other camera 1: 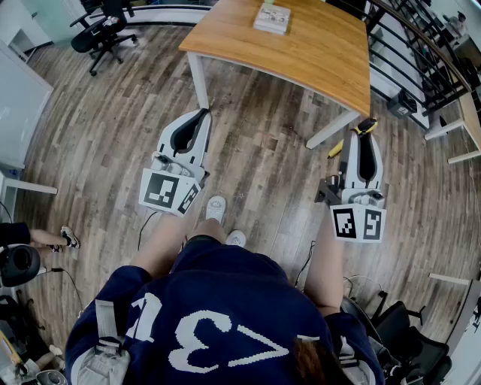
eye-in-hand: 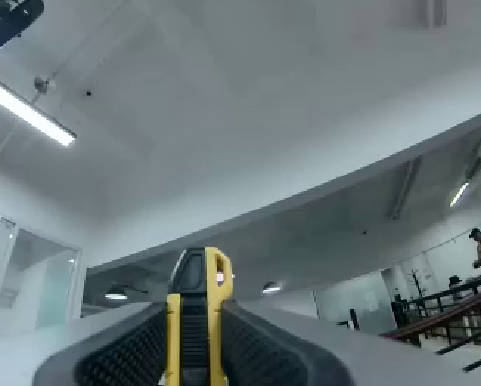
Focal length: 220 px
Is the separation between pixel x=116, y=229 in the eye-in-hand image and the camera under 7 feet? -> No.
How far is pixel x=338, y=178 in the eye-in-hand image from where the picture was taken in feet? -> 6.1 feet.
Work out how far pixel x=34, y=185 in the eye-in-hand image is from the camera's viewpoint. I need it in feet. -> 7.7 feet.
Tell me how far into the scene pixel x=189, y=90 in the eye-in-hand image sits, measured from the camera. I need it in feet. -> 8.8 feet.
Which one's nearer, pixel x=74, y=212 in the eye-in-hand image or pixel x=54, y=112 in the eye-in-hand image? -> Pixel x=54, y=112 in the eye-in-hand image.
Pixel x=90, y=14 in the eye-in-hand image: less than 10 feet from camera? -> Yes.
